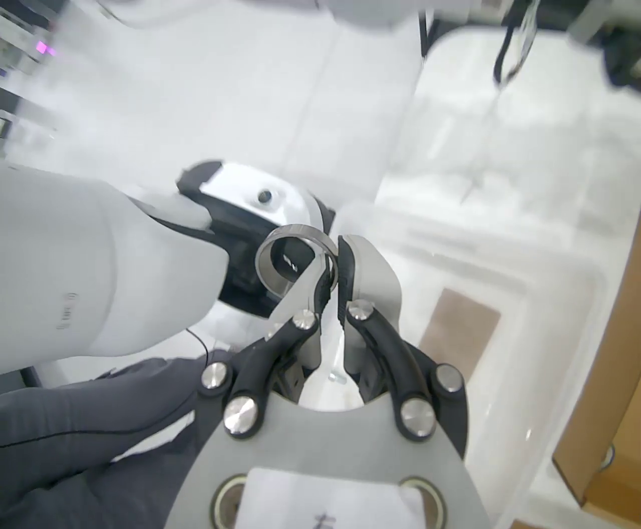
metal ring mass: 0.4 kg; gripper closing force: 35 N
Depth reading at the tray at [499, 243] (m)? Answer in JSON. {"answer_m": 0.250}
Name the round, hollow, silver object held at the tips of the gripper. It is a metal ring.
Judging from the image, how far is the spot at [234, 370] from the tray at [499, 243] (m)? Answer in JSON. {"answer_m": 0.275}
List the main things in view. Gripper, metal ring, white robot arm, clear plastic bin, cardboard box, person's legs
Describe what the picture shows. A robot gripper holds a metal ring beside a white robot arm, with a translucent plastic bin and a cardboard box to the right and a person's dark-trousered legs at the lower left.
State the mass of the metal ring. The metal ring has a mass of 0.4 kg.
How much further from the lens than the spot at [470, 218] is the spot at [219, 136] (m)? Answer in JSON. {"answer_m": 1.142}
